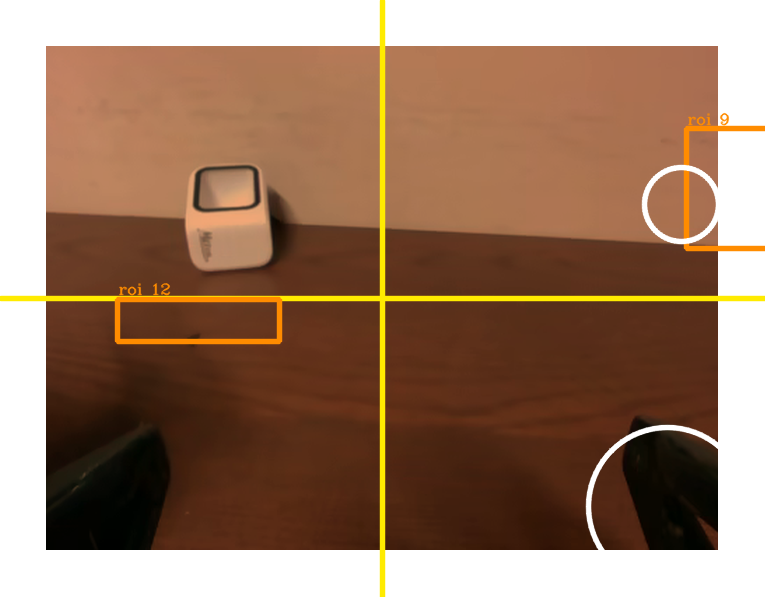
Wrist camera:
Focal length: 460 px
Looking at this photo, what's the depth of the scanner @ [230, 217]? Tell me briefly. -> 46.7 centimetres.
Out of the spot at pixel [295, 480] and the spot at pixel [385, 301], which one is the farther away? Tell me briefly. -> The spot at pixel [385, 301], I'd say.
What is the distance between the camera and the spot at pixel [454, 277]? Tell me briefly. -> 49.3 centimetres or so.
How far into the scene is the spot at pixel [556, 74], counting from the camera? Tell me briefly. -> 48.3 centimetres, roughly.
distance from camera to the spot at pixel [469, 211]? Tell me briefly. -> Maybe 57.4 centimetres.
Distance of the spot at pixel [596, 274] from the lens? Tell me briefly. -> 50.5 centimetres or so.
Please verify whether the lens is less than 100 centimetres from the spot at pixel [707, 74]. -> Yes.
